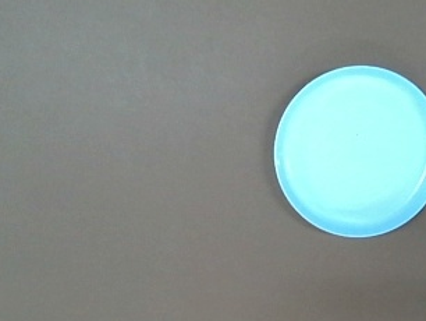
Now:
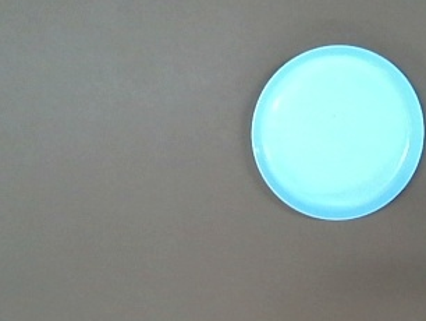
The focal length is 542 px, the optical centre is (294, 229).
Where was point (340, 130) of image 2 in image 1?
[361, 149]
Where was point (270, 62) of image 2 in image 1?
[301, 74]
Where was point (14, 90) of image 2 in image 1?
[43, 70]
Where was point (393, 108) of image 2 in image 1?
[416, 133]
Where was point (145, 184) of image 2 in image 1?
[162, 180]
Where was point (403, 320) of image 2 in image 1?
out of view
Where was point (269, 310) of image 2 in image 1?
[270, 318]
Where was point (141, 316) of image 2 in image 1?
[141, 309]
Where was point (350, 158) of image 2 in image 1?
[368, 177]
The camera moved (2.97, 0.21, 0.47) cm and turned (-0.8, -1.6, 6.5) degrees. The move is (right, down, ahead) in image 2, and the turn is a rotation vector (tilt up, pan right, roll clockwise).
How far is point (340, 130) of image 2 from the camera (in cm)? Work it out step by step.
Same point in image 1: (361, 149)
Lens distortion: small
Without the rotation = (361, 149) rotated by (0.8, 1.6, -6.5) degrees = (367, 133)
Parallax in x = 367 − 340 = 27 px
Pixels from centre = 367 − 294 = 73 px
Depth = (focal length × move right − pixels from centre × move ahead) ÷ parallax = (542 × 2.97 − 73 × 0.47) ÷ 27 = (1609.74 − 34.31) ÷ 27 = 1575.43 ÷ 27 = 58.3 cm
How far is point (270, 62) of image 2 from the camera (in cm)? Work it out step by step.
Same point in image 1: (301, 74)
Lens distortion: small
Without the rotation = (301, 74) rotated by (0.8, 1.6, -6.5) degrees = (298, 65)
Parallax in x = 298 − 270 = 28 px
Pixels from centre = 298 − 294 = 4 px
Depth = (focal length × move right − pixels from centre × move ahead) ÷ parallax = (542 × 2.97 − 4 × 0.47) ÷ 28 = (1609.74 − 1.88) ÷ 28 = 1607.86 ÷ 28 = 57.4 cm
